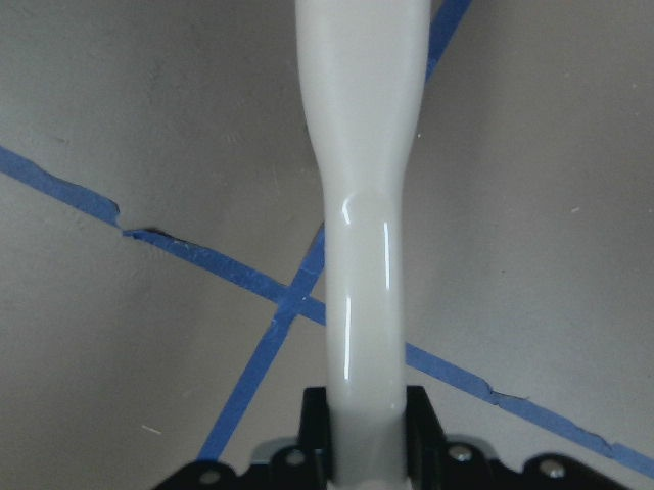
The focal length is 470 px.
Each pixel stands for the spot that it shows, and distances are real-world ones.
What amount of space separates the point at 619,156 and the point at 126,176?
0.689ft

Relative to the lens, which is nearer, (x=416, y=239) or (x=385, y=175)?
(x=385, y=175)

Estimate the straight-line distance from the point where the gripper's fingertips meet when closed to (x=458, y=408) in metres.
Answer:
0.091

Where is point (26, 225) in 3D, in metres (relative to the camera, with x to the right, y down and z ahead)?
(-0.127, -0.009, 0.199)

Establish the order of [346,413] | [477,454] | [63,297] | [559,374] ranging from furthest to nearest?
[559,374]
[63,297]
[346,413]
[477,454]

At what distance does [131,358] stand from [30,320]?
4.7 centimetres

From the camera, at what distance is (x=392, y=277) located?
13.9 centimetres

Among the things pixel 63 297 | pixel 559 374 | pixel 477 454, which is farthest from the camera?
pixel 559 374

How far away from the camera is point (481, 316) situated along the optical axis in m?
0.221

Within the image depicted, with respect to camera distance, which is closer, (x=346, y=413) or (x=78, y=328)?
(x=346, y=413)

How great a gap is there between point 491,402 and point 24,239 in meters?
0.226

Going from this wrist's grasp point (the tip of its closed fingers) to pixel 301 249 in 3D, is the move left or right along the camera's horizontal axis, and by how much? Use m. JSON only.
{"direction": "left", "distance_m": 0.024}

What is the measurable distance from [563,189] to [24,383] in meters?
0.258

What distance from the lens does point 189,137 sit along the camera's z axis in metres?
0.194

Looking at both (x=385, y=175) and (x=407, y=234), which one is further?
(x=407, y=234)

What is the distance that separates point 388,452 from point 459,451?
0.029 meters

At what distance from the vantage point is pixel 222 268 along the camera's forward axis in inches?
8.21

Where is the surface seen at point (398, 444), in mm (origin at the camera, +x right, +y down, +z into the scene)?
(20, 57, 138)

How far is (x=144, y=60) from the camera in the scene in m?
0.185

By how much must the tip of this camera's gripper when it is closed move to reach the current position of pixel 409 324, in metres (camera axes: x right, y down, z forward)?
(0.025, -0.022, 0.059)

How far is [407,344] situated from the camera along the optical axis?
222 mm

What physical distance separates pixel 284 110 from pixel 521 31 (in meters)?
0.099

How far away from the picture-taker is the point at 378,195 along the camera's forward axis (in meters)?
0.139

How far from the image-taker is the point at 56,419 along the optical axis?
0.223 meters

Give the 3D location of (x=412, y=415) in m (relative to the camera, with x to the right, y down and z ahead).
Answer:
(0.025, 0.050, 0.139)

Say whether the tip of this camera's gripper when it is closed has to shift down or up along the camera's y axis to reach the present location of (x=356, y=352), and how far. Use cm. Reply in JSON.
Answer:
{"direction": "up", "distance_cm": 2.7}

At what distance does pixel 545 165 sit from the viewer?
8.01 inches
